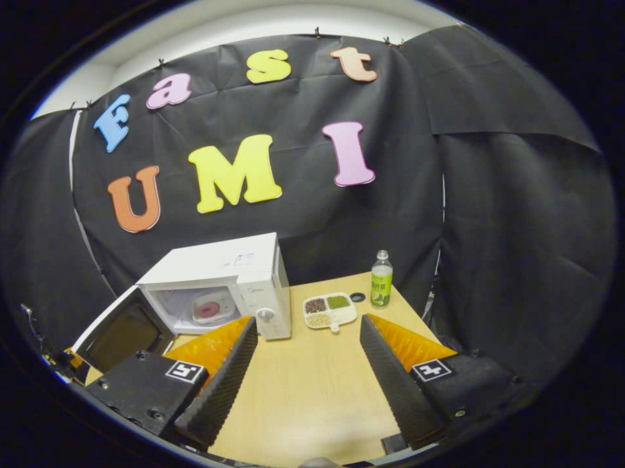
How far away does the surface at (x=329, y=193) sit from the point where this was shot? Tell me briefly. -> Estimated at 81.0 cm.
Of the surface at (x=454, y=206) and the surface at (x=394, y=355), which sits deeper in the scene? Answer in a sentence. -> It would be the surface at (x=454, y=206).
Which of these is closer to the viewer: the surface at (x=337, y=101) or the surface at (x=197, y=279)? Tell me briefly. -> Going with the surface at (x=197, y=279).
Checking: how far is the surface at (x=197, y=279) from the surface at (x=394, y=355)? Tell me briefly. -> Just about 49.7 cm.
Which is closest to the camera between the surface at (x=454, y=149) and the surface at (x=301, y=363)? Answer in a sentence. -> The surface at (x=301, y=363) is the nearer one.
what's the real distance the surface at (x=329, y=193) to the surface at (x=337, y=101)
Tell me briefly. -> 46.1 cm
